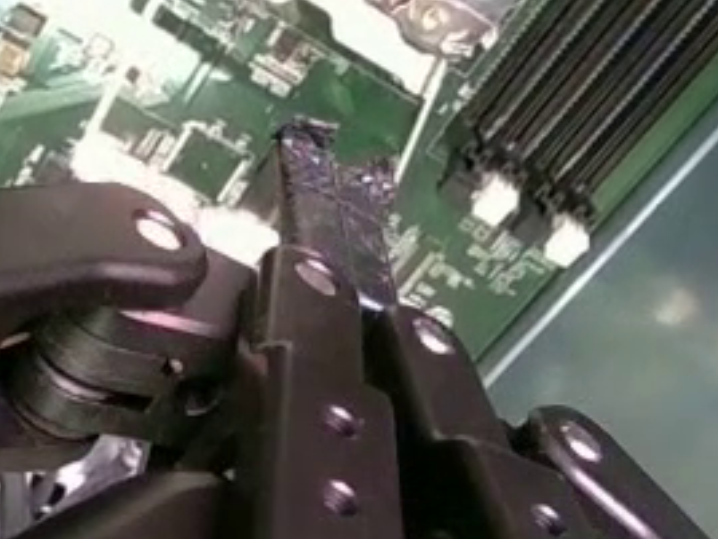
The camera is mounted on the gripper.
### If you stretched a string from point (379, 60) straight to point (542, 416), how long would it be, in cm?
11.3

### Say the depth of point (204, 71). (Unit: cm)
23.4

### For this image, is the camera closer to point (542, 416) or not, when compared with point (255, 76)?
Yes

